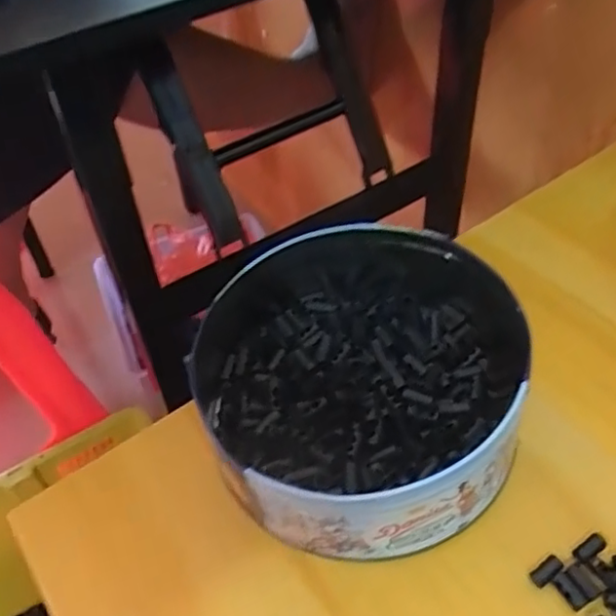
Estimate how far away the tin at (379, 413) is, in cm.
38.5
